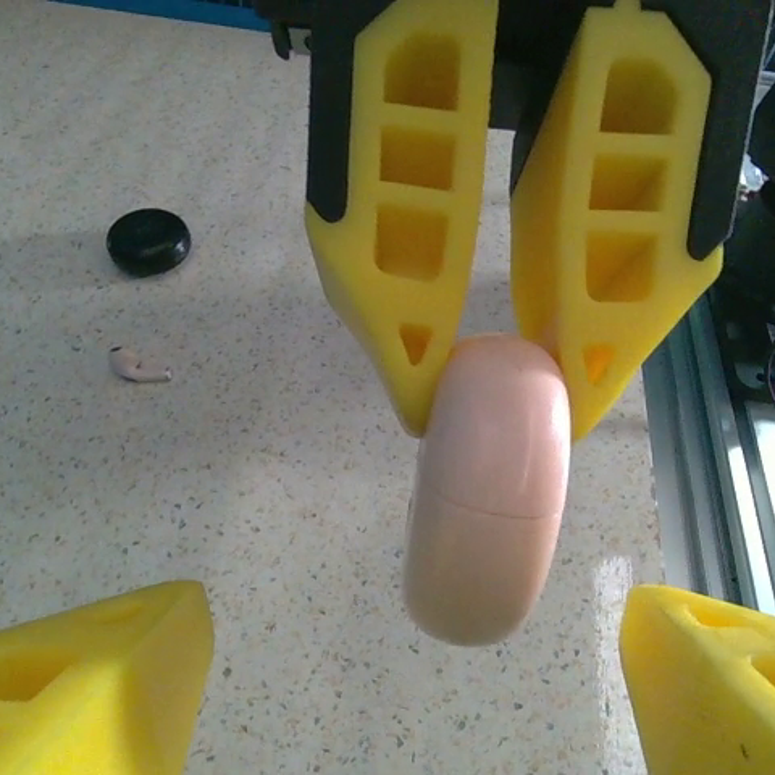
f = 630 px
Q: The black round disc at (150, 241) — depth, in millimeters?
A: It's roughly 376 millimeters from the lens.
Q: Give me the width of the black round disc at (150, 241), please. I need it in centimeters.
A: Somewhere near 4.8 centimeters.
